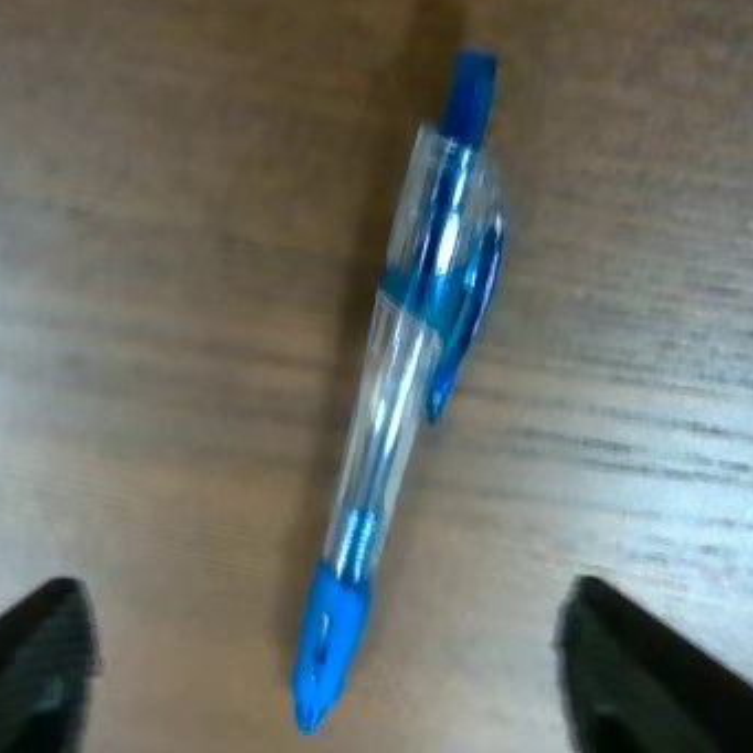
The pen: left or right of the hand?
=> Right
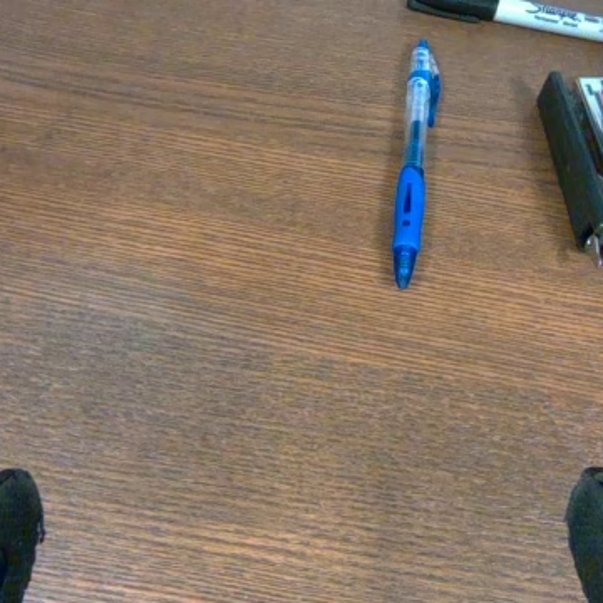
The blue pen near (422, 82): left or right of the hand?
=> Right
